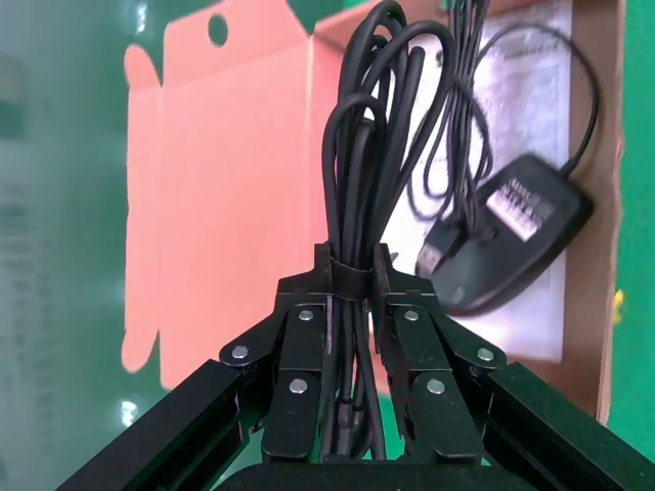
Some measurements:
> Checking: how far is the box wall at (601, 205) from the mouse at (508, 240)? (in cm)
5.0
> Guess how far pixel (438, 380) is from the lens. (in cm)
9.5
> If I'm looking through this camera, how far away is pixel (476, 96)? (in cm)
27.0
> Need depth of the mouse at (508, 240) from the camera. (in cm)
24.8
